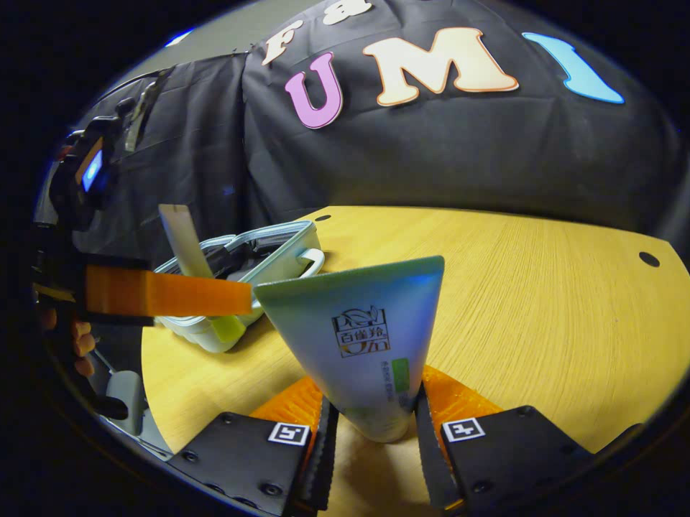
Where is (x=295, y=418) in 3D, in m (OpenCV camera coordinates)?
(-0.026, 0.081, 0.079)

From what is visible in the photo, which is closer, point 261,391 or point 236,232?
point 261,391

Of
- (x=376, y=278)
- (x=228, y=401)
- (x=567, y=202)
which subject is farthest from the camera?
(x=567, y=202)

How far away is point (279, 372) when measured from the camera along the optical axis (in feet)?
0.725

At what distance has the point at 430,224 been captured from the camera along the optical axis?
484mm

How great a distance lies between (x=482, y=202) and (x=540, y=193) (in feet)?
0.506

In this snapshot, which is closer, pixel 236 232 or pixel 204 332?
pixel 204 332

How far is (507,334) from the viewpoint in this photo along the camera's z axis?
17.1 centimetres

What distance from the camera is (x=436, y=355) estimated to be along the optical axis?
0.183 m

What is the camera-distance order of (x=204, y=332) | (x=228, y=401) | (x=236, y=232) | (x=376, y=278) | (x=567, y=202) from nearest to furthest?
(x=376, y=278) < (x=228, y=401) < (x=204, y=332) < (x=567, y=202) < (x=236, y=232)

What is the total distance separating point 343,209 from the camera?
80.5 cm

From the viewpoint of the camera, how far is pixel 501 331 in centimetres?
17.7

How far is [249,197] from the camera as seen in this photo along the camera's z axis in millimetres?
1176

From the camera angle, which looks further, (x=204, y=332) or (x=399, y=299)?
(x=204, y=332)

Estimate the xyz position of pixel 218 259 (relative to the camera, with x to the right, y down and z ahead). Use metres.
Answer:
(-0.281, 0.000, 0.460)

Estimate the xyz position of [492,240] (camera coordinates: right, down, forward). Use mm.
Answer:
(256, -39, 346)

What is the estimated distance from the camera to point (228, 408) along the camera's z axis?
18.1 cm

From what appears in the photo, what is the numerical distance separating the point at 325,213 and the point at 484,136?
1.931ft

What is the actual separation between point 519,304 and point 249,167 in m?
1.315

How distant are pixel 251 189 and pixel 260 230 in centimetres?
83.6

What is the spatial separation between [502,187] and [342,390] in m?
0.553

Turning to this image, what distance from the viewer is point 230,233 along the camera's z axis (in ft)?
3.737

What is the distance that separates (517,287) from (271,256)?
34.3cm
